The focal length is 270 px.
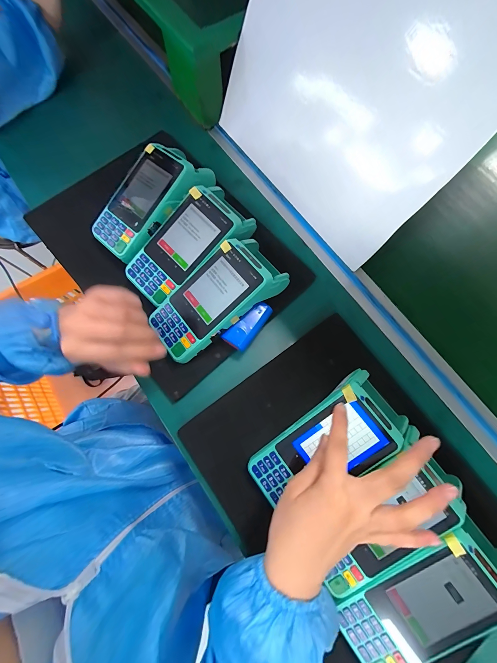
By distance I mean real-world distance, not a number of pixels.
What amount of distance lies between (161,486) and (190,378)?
0.624 feet

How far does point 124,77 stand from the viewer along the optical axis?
1.520 feet

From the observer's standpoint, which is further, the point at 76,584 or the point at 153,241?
the point at 153,241

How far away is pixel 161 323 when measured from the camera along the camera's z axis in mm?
319

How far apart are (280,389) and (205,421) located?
0.325 ft

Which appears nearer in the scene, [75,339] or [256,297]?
[75,339]

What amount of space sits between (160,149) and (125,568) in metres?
0.456

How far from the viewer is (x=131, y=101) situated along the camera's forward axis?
19.82 inches

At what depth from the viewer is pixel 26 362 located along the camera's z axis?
282mm

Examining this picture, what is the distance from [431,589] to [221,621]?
0.616ft

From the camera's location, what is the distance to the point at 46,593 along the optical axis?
16.9 cm

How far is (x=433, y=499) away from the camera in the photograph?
205 millimetres

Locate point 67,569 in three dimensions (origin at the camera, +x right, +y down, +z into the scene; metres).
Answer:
(-0.135, 0.177, 0.199)

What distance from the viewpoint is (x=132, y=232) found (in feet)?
1.092

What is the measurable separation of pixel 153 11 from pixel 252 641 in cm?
81.3

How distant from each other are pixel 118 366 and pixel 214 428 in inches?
5.35

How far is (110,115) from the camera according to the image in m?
0.485

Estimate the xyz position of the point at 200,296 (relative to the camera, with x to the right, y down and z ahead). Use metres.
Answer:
(-0.056, -0.042, 0.312)

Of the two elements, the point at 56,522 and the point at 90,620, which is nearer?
the point at 90,620

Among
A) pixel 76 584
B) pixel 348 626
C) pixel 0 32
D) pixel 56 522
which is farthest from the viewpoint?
pixel 0 32

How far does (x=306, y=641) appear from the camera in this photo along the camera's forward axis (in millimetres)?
195

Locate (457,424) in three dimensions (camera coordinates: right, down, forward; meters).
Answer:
(0.258, 0.115, 0.329)

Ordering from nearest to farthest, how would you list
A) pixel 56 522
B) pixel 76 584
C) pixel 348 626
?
pixel 76 584
pixel 56 522
pixel 348 626
